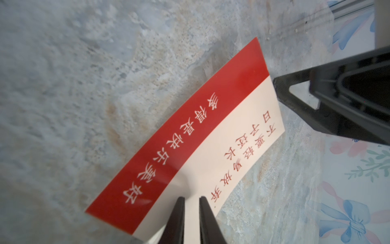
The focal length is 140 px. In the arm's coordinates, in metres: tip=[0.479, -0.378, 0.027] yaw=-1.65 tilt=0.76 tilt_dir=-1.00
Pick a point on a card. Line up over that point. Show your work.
Card: at (231, 130)
Where the gripper would land: (186, 197)
Gap right in the image ≈ 0.040 m
Gap up in the image ≈ 0.044 m
Image right, in the arm's axes = (cos(yaw), sin(yaw)) = (cos(-1.65), sin(-1.65)) = (-0.079, -0.997)
Image up, in the arm's axes = (-sin(yaw), cos(yaw)) = (0.997, -0.079)
Move = gap right × image right + gap up × image up = 0.040 × (-0.079, -0.997) + 0.044 × (0.997, -0.079) = (0.041, -0.043) m
New position = tip + move = (0.479, -0.378) + (0.041, -0.043) = (0.520, -0.421) m
Distance to move = √(0.041² + (-0.043)²) = 0.059 m
Lined up already (within 0.02 m)? 0.059 ≥ 0.02, so no
